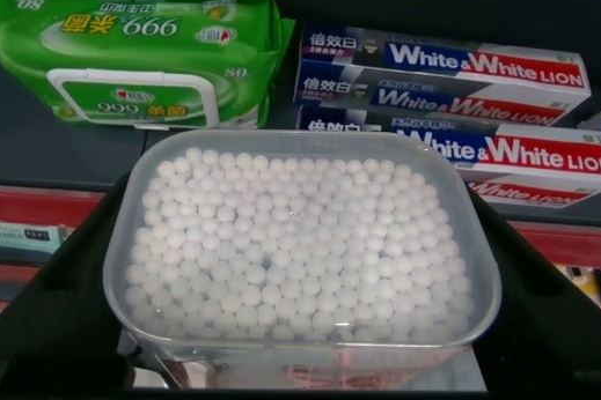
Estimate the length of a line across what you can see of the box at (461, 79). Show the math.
Actual size ≈ 22.9 cm
Opposite edges: (300, 63), (589, 93)
Size in pixels = sqrt((589 - 300)^2 + (93 - 63)^2) = 291 px
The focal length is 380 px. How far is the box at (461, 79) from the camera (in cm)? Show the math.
Depth = focal length * actual size / size in pixels = 380 * 22.9 / 291 = 29.9 cm
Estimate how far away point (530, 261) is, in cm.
8.2
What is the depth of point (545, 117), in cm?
31.6
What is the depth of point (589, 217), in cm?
30.8
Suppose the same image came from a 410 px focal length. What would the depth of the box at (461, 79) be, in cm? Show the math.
Depth = focal length * actual size / size in pixels = 410 * 22.9 / 291 = 32.3 cm
